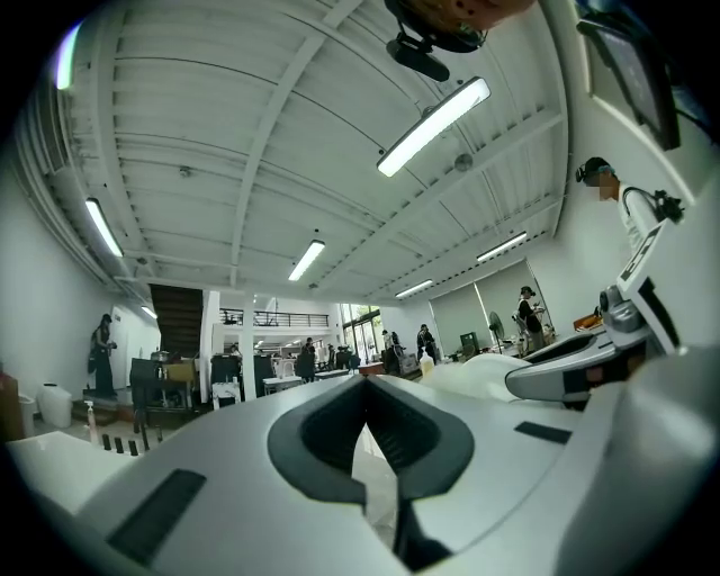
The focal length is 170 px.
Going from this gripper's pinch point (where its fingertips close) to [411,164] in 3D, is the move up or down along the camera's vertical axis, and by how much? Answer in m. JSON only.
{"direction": "up", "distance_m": 1.435}

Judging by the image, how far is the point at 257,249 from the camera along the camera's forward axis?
100.10 inches

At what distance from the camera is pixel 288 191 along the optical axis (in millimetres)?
1715

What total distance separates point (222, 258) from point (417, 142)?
3356 millimetres

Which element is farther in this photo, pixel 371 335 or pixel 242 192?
pixel 371 335

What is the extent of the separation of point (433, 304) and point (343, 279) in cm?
349.7

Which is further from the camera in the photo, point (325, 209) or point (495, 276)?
point (495, 276)

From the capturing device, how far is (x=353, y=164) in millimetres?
1553

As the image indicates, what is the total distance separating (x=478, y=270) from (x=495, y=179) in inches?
135.31

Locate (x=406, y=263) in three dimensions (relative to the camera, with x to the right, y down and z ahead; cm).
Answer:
(106.3, -57.8, 389.1)

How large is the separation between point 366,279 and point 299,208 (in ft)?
8.766

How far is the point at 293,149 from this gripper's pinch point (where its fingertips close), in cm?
192.8

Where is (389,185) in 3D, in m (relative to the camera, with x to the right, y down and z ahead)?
(0.343, -1.256, 1.857)

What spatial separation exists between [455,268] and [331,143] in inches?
174.06

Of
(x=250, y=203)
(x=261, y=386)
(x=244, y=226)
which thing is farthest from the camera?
(x=261, y=386)

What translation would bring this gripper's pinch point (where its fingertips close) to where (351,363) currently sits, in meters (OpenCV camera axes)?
(-0.303, 2.200, 4.673)

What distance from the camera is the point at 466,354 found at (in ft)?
14.118

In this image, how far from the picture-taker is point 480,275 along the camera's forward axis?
4537 mm

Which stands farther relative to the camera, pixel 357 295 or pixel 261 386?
pixel 357 295

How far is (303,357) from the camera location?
3.967 meters

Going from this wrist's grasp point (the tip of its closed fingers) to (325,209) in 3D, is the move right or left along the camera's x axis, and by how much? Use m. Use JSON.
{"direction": "left", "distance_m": 0.478}

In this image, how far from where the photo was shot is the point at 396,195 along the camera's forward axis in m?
2.009

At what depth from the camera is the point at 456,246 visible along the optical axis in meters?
3.418

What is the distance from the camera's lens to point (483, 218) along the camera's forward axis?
2.589 metres

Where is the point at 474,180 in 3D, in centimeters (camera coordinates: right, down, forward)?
(152.2, -146.0, 181.3)

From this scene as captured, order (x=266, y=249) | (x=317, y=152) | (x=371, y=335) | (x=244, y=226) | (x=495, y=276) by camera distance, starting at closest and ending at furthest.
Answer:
(x=317, y=152) < (x=244, y=226) < (x=266, y=249) < (x=495, y=276) < (x=371, y=335)

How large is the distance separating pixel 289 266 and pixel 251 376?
2.312m
